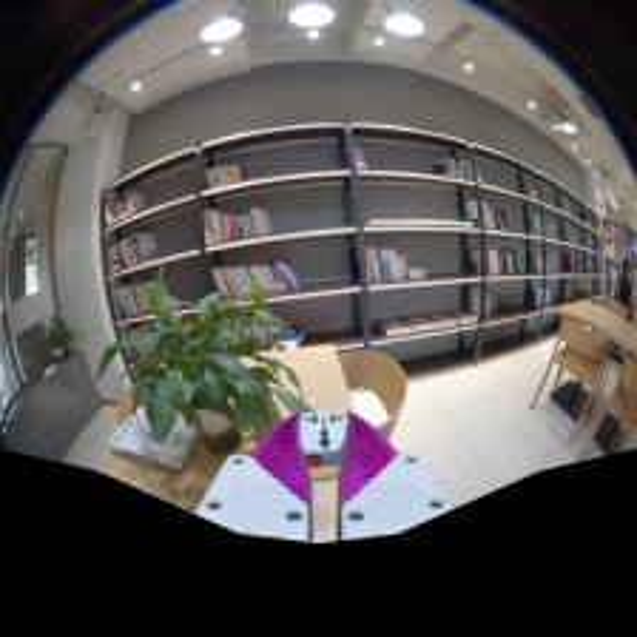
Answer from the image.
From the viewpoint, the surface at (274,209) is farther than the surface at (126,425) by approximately 1.33 m.
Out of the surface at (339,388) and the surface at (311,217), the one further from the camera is the surface at (311,217).
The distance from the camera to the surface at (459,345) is 2.20 m.
